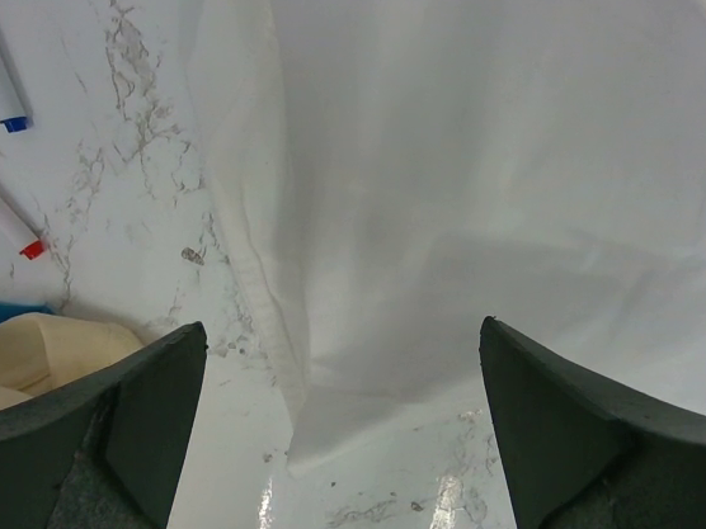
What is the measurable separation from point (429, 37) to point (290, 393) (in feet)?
0.542

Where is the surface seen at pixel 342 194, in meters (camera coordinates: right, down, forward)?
(-0.004, -0.028, 0.204)

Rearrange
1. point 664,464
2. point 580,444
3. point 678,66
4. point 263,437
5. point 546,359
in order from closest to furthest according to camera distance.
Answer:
point 664,464, point 580,444, point 546,359, point 678,66, point 263,437

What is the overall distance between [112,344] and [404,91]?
0.538 ft

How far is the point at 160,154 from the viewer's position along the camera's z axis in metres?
0.204

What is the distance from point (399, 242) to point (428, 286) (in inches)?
0.89

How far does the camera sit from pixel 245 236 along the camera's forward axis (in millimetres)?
213

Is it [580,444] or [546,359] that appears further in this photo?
[546,359]

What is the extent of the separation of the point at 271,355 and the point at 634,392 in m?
0.166

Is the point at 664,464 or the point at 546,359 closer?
the point at 664,464

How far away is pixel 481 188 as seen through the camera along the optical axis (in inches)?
7.86

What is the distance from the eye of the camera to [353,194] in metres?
0.204

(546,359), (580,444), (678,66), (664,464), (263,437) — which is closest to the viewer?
(664,464)

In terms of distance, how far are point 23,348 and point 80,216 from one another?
0.066 meters

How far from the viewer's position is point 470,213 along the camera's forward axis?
0.666 feet

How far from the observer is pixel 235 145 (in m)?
0.201

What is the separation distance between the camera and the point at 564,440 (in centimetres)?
9.2

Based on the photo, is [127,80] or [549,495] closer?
[549,495]

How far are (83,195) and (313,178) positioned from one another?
100mm

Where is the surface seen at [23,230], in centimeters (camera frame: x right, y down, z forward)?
(-14.3, -1.5, 21.2)

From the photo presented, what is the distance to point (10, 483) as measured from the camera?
6.2cm

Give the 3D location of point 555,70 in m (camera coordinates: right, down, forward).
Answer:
(0.075, -0.072, 0.185)

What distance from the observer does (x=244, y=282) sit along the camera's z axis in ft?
0.719
